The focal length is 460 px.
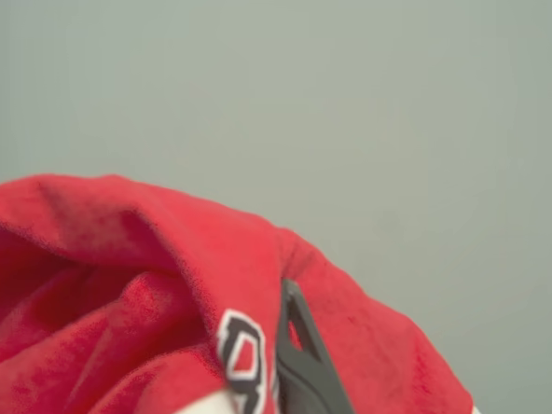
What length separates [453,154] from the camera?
21.92 inches

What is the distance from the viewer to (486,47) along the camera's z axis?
52.3 cm

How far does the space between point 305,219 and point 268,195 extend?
60mm

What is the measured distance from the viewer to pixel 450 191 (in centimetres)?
56.4

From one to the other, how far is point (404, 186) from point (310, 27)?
214mm

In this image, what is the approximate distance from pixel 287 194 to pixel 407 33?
0.740 feet

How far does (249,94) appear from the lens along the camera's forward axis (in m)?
0.60

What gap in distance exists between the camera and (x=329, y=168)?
597mm

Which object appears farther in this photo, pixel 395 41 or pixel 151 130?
pixel 151 130

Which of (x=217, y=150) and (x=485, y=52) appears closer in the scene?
(x=485, y=52)

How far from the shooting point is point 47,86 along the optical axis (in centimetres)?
68.2

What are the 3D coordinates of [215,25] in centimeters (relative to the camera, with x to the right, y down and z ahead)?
(-7.3, -21.7, 59.2)

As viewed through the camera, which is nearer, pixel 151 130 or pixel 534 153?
pixel 534 153

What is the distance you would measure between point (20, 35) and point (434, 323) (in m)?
0.70

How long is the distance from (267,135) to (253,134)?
19mm

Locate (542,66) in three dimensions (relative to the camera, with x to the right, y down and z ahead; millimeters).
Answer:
(276, -144, 513)

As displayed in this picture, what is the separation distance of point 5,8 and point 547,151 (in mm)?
728

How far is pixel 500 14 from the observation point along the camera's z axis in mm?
511

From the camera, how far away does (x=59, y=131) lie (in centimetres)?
69.2

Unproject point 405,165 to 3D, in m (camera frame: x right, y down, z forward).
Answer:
(0.155, -0.048, 0.573)

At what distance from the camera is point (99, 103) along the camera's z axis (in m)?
0.66
